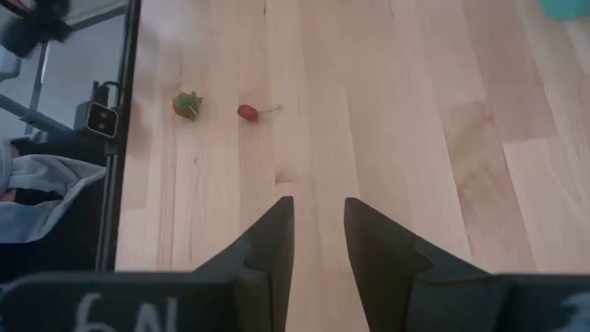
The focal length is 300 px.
(1) The red cherry located at (246, 111) on the left side of the tool? Reply YES or NO.
Solution: YES
(2) How far does the hand need to go straight ahead to be even with the red cherry located at (246, 111)? (in millimeters)
Solution: 269 mm
